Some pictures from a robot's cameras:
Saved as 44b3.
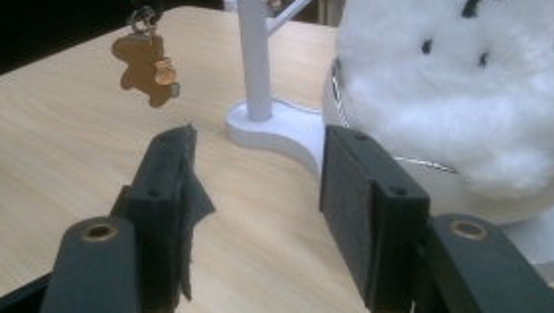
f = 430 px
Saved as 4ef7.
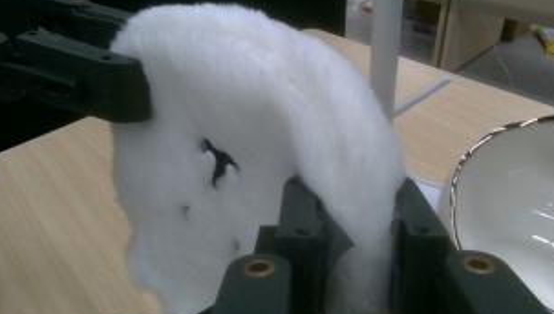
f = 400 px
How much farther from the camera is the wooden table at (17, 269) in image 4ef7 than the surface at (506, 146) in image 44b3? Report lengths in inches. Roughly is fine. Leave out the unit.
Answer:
6
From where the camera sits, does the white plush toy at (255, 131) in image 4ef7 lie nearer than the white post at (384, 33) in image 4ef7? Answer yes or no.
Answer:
yes
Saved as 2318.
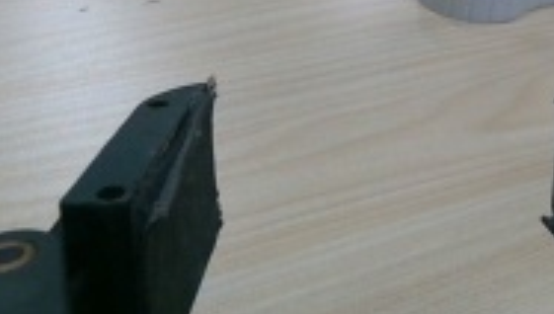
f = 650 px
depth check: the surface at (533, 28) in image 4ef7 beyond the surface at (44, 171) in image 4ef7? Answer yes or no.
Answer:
yes
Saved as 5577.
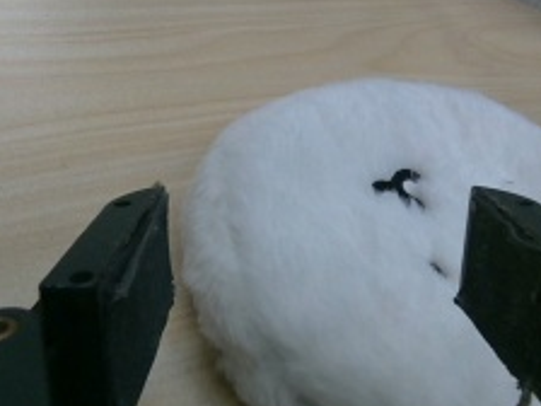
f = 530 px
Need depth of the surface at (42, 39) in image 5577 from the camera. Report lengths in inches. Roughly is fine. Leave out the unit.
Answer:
7
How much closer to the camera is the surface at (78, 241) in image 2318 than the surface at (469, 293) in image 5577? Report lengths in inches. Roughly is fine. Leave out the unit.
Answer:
1
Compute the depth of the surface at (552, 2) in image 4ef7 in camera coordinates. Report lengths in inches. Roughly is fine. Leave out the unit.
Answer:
52
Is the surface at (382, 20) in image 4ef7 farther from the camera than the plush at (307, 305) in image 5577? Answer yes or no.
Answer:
yes
